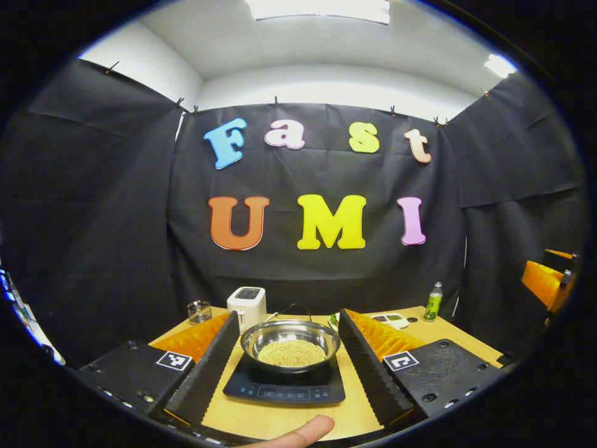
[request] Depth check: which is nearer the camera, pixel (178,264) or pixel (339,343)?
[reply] pixel (339,343)
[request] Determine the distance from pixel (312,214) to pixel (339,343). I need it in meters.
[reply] 0.668
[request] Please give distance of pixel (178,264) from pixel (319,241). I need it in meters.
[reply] 0.751
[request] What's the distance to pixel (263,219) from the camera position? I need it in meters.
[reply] 0.943
